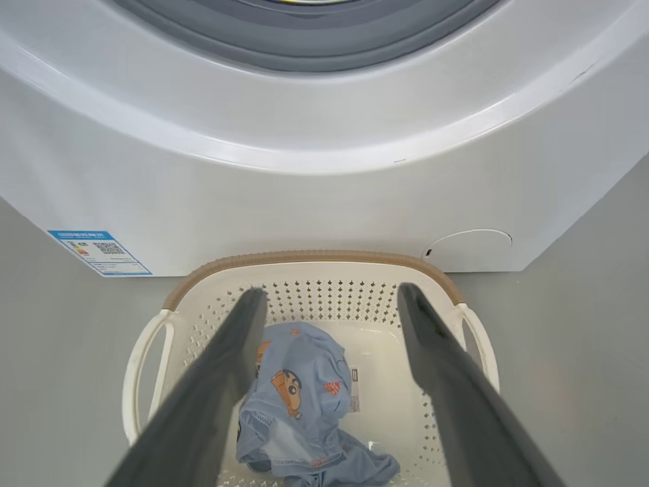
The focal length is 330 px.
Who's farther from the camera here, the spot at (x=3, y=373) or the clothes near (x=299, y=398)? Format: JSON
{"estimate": "spot at (x=3, y=373)"}

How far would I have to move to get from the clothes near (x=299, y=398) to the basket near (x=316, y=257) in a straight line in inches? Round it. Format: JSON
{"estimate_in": 6}

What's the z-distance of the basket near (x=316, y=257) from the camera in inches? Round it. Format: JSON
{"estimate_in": 14}

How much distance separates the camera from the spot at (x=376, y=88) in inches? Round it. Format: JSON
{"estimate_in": 9}

